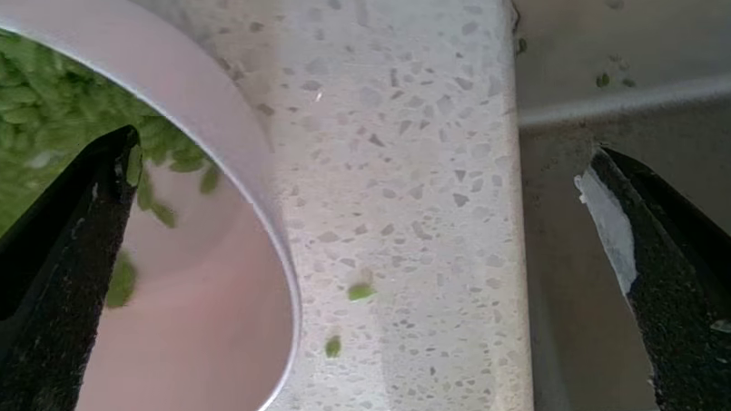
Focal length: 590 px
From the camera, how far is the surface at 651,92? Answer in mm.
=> 356
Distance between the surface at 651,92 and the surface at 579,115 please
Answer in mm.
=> 43
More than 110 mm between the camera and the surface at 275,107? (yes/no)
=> Yes
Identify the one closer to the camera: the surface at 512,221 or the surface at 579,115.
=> surface at 512,221
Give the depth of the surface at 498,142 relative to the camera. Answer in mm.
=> 152
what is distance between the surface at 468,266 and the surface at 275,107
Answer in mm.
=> 73
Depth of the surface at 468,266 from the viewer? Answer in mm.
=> 173
